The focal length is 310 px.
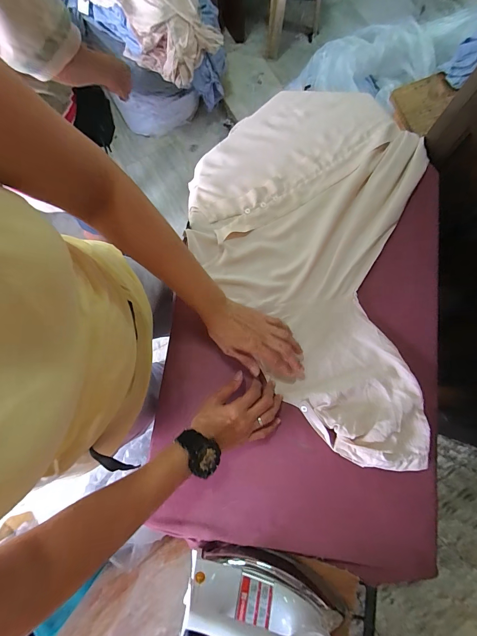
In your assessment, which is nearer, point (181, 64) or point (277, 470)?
point (277, 470)

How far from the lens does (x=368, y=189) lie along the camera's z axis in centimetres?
57.6

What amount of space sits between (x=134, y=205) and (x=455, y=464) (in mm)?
987

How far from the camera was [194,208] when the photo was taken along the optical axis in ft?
2.00

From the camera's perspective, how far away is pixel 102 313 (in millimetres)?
342

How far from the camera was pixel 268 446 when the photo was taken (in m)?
0.51

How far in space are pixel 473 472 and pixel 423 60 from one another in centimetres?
145.3

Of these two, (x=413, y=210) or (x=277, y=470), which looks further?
(x=413, y=210)

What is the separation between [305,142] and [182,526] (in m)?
0.73

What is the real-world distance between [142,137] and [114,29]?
436mm

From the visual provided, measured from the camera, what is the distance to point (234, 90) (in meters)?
1.54

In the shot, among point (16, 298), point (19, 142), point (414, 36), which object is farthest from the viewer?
point (414, 36)

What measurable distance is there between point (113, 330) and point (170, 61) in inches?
51.12

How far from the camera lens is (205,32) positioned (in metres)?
1.21

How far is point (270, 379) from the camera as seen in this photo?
0.53 meters

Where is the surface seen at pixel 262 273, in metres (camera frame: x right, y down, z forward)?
(0.045, -0.082, 0.566)

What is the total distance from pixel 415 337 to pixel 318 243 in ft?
0.76

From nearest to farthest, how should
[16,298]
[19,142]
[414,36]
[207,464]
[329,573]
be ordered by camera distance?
[16,298] → [19,142] → [207,464] → [329,573] → [414,36]

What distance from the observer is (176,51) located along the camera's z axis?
3.783 ft

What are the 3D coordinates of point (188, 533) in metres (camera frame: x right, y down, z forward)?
(-0.079, 0.343, 0.491)

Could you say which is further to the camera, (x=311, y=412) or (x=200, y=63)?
(x=200, y=63)

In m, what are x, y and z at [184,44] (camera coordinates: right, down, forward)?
(-0.201, -1.016, 1.152)

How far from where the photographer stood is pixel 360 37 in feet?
3.92
